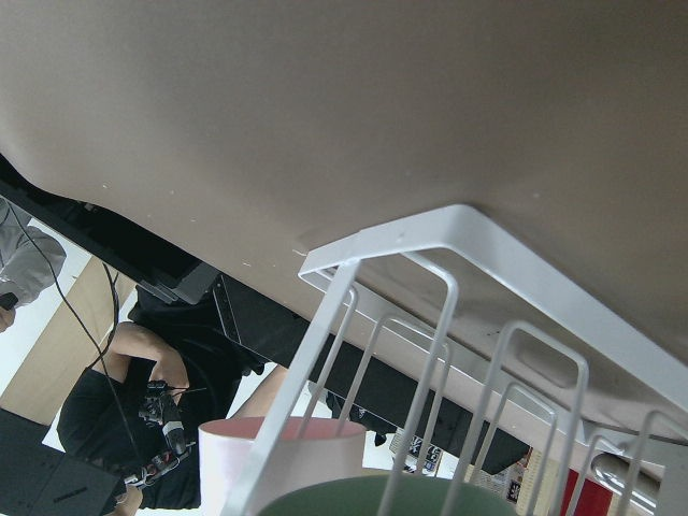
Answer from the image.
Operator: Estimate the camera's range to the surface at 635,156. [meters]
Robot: 0.099
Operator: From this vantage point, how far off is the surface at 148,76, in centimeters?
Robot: 16.1
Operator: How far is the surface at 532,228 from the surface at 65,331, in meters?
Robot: 0.937
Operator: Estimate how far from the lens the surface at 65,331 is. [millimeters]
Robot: 887
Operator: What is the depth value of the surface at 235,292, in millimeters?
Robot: 438
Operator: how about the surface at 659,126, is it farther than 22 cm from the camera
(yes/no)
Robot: No
